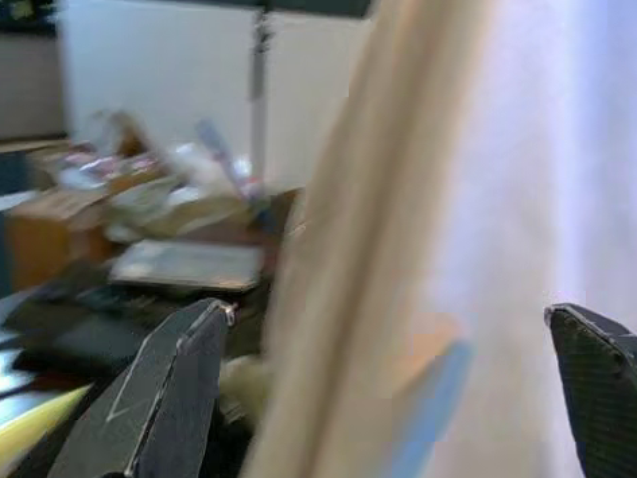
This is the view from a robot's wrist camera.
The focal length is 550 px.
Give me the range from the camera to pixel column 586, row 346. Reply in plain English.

The distance between the camera and pixel column 586, row 346 comes out to 93 mm.

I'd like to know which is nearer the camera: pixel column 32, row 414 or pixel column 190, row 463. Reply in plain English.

Of pixel column 32, row 414 and pixel column 190, row 463, the lower depth value goes to pixel column 190, row 463.

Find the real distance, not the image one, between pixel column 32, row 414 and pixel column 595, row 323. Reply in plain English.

The real-world distance between pixel column 32, row 414 and pixel column 595, row 323 is approximately 425 mm.

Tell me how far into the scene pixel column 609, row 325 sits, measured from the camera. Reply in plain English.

The picture puts pixel column 609, row 325 at a depth of 92 mm.

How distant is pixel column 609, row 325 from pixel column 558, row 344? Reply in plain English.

In the real scene, pixel column 558, row 344 and pixel column 609, row 325 are separated by 15 mm, point to point.

